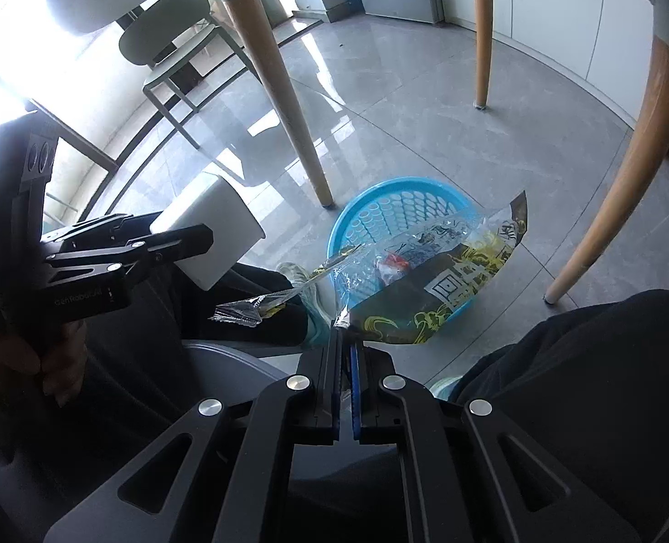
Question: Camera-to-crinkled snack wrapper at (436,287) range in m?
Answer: 0.118 meters.

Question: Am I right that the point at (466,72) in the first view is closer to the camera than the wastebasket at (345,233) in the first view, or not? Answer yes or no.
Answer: No.

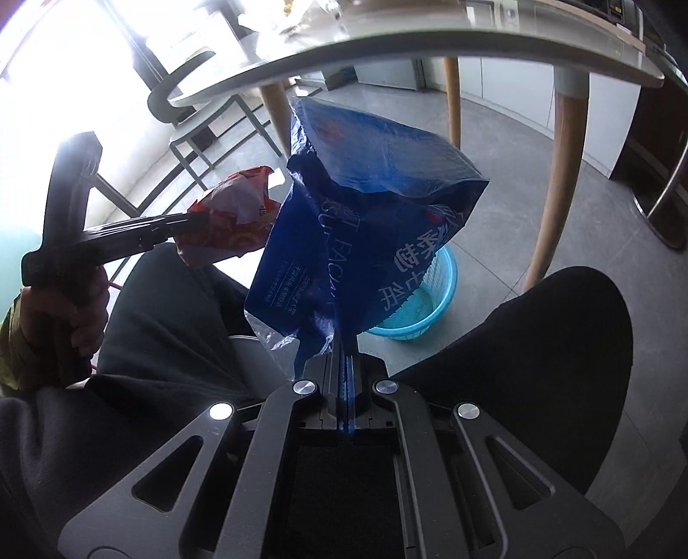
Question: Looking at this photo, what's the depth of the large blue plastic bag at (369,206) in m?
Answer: 0.093 meters.

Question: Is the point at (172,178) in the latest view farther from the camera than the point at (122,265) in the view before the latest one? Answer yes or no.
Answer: Yes.

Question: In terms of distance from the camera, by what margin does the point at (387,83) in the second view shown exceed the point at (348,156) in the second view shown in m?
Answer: 1.314 meters.

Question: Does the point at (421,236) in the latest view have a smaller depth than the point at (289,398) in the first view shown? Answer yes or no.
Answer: No.

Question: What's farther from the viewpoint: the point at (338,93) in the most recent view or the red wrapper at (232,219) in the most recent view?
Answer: The point at (338,93) in the most recent view.

